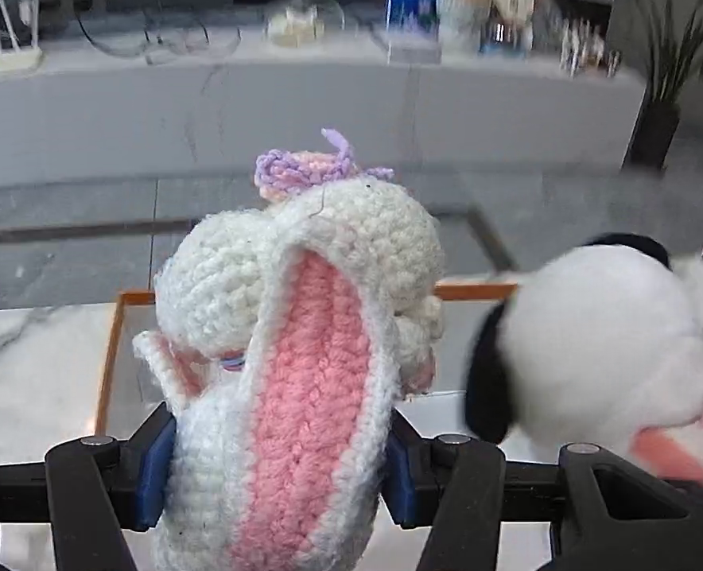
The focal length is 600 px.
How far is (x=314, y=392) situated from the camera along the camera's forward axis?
11.1cm

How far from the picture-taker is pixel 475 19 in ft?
4.488

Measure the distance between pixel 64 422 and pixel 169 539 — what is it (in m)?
0.311

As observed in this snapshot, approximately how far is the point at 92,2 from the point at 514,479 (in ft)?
5.161

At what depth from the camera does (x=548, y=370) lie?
204mm

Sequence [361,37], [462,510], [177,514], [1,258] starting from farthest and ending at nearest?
1. [361,37]
2. [1,258]
3. [177,514]
4. [462,510]

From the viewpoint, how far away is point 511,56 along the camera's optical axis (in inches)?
57.35

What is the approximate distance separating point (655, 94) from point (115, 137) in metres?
1.507

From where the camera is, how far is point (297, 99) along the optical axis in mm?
1299

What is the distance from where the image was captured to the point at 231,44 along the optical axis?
1280 millimetres

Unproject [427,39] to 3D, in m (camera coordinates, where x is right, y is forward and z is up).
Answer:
(0.208, 1.425, 0.625)

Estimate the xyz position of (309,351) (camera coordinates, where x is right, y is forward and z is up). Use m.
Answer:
(-0.008, 0.113, -0.013)

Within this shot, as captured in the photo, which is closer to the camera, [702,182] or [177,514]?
[177,514]

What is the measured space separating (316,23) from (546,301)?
1324 mm

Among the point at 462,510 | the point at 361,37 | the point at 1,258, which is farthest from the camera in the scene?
the point at 361,37

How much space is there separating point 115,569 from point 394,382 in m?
0.067

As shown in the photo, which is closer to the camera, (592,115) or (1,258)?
(1,258)

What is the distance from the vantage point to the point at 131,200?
1.250 m

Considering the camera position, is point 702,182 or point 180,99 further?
point 702,182

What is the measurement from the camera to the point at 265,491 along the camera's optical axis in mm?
106

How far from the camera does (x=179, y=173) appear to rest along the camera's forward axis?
1348 millimetres

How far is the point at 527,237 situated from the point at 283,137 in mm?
616

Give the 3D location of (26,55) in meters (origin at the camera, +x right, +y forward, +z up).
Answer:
(-0.772, 1.203, 0.562)
